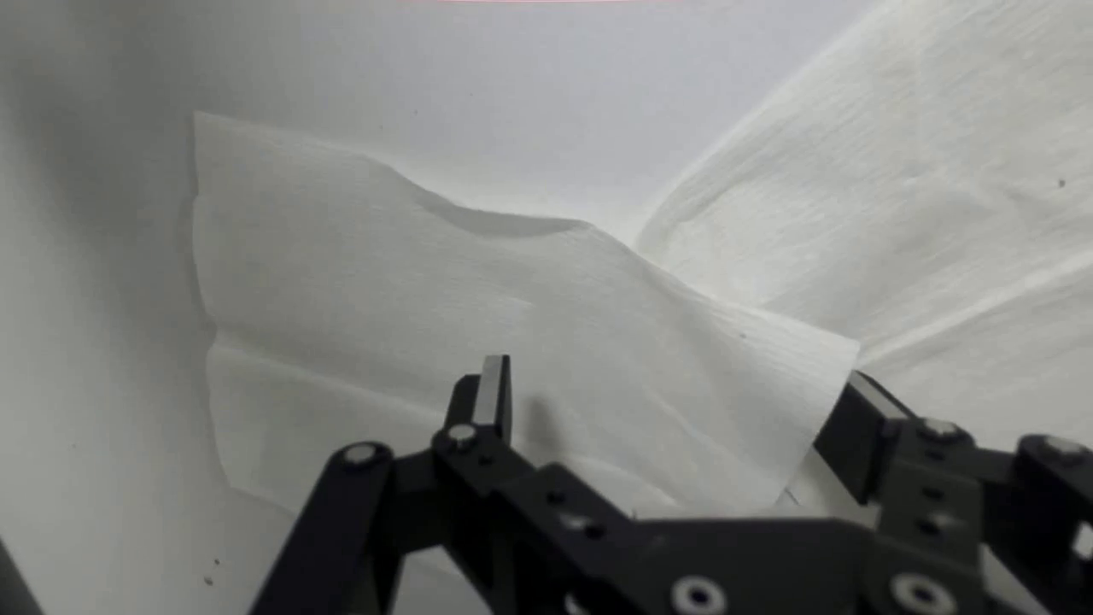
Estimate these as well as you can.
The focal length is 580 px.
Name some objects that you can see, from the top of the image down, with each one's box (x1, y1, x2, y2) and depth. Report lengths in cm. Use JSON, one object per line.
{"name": "white paper tissue", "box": [639, 0, 1093, 448], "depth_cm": 13.5}
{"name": "white paper tissue", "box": [194, 115, 856, 515], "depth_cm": 19.3}

